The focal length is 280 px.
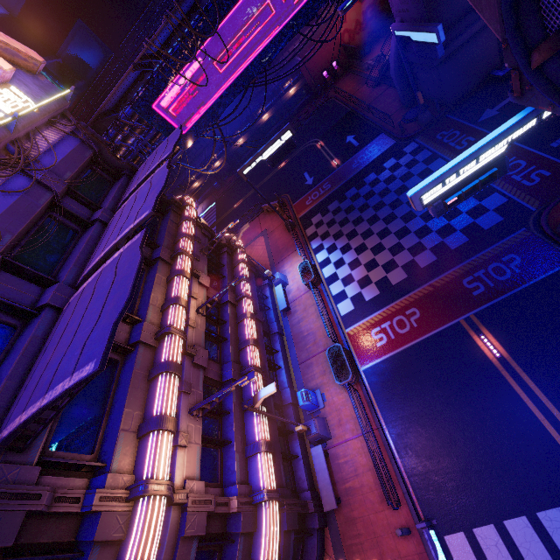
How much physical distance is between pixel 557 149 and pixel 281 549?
22719 millimetres

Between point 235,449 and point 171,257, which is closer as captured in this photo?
point 235,449

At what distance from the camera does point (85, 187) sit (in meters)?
13.6

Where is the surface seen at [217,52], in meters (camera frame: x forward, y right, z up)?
(17.17, -3.84, 13.98)

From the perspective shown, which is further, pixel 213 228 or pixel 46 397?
pixel 213 228

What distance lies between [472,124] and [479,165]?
45.8ft

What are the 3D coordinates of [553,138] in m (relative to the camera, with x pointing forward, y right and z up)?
(15.22, 14.86, 7.68)

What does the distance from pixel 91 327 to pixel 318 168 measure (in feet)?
92.8

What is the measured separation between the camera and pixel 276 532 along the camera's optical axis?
948 cm

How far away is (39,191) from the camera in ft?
34.5

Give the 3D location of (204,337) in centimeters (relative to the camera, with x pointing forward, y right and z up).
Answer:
(1324, -358, -271)

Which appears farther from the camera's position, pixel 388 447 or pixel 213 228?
pixel 213 228

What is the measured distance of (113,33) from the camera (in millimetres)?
40938

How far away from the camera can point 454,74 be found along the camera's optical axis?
20.0 m

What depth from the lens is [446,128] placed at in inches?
816

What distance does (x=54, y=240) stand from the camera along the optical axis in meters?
10.7

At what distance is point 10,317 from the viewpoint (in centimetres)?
797

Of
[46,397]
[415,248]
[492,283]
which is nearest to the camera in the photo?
[46,397]

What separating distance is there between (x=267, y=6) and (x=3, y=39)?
13106 mm

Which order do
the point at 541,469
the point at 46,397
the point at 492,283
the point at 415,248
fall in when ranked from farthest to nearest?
the point at 415,248 → the point at 492,283 → the point at 541,469 → the point at 46,397

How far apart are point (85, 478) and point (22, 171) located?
1064cm

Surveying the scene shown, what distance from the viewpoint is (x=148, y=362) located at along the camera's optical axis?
396 inches

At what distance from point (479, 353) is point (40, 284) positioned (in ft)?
56.3
